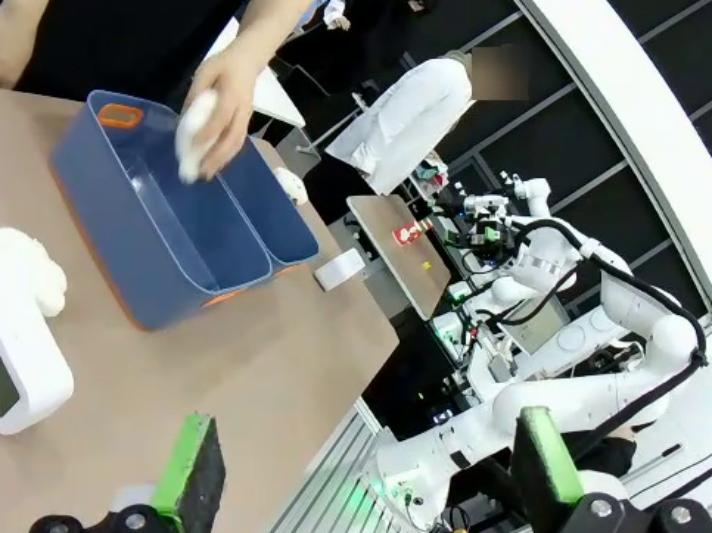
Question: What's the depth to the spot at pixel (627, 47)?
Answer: Around 134.7 inches

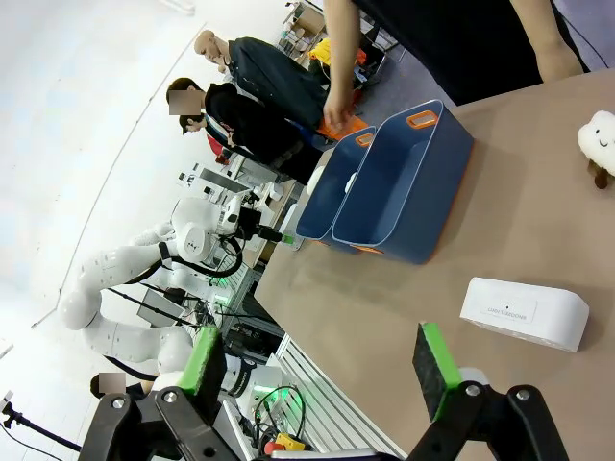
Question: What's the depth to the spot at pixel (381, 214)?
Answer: Around 27.4 inches

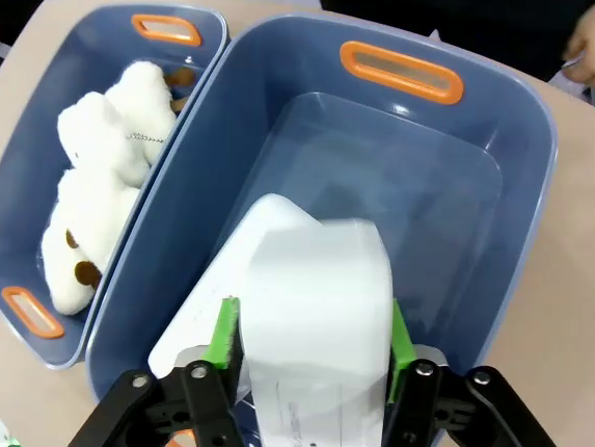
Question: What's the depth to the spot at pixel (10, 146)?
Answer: Around 11.0 inches

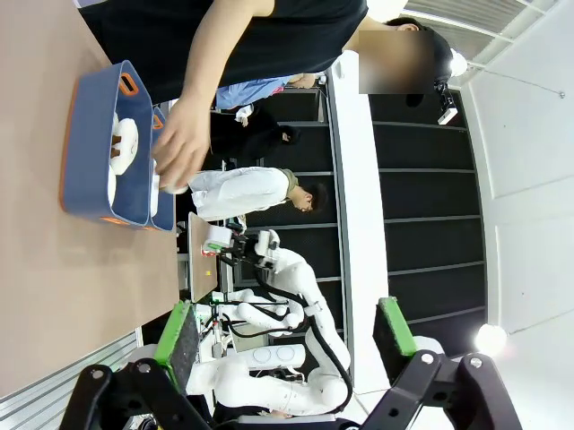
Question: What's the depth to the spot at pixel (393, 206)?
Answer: Around 163.5 inches

